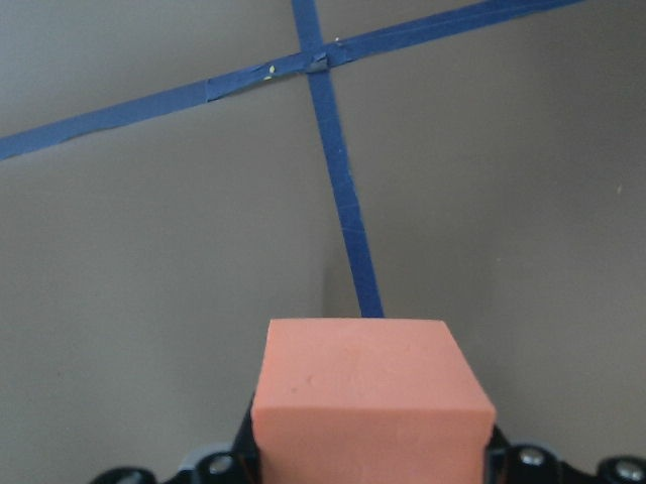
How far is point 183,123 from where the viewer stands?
0.209 m

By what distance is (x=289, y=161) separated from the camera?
0.678 ft

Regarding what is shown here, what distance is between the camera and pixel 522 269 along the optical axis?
201mm

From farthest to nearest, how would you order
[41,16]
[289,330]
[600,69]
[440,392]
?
[41,16], [600,69], [289,330], [440,392]

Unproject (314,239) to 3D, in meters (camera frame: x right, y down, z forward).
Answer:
(-0.004, -0.002, 0.209)

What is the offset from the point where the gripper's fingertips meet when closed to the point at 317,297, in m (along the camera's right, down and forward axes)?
(-0.015, -0.033, 0.051)

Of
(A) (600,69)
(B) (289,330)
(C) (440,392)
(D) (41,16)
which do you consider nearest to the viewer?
(C) (440,392)

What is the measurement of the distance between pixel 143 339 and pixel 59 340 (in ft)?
0.143

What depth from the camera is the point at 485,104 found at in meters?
0.196

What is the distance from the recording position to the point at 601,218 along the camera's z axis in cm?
19.6

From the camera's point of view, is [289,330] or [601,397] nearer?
[289,330]

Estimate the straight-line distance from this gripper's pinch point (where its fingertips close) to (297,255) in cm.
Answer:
7.7

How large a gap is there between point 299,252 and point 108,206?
0.301 ft

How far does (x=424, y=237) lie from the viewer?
0.669ft

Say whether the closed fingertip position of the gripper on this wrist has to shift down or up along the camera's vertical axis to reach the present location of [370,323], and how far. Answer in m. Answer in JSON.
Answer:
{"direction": "up", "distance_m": 0.030}

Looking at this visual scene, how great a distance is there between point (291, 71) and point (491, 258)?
0.388ft

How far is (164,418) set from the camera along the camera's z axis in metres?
0.226

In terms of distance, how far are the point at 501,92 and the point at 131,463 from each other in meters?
0.244

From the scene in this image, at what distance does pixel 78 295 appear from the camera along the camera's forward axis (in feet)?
0.735

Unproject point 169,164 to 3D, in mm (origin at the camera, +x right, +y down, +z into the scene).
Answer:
(-70, -36, 212)

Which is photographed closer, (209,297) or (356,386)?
(356,386)

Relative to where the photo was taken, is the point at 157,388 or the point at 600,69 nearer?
the point at 600,69

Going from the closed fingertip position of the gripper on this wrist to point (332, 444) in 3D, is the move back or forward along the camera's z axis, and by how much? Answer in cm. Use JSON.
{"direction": "back", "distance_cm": 4.7}

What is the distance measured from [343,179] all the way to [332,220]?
18mm

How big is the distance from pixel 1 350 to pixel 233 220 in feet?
0.449

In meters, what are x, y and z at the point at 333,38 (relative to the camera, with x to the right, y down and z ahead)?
(0.004, -0.087, 0.198)

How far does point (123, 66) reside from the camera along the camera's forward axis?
209 millimetres
